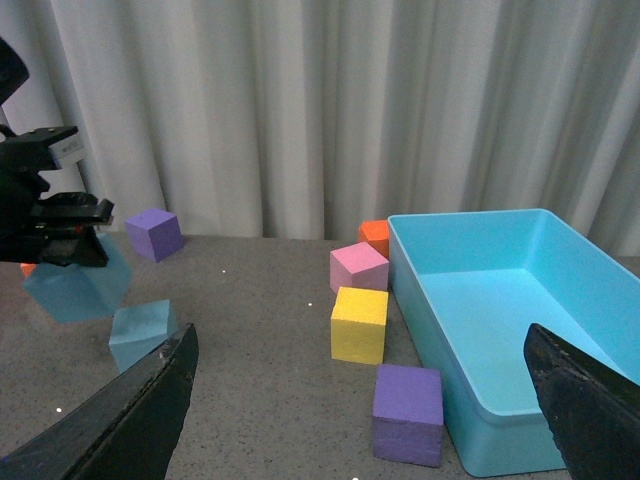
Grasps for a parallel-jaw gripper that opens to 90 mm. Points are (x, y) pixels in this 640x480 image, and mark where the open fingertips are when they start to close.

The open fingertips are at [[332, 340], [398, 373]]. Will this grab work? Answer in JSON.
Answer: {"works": false, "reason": "finger_hits_object"}

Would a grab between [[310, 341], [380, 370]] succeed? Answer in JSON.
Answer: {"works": false, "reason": "slips"}

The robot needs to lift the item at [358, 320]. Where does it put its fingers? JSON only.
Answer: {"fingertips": [[328, 321], [393, 327]]}

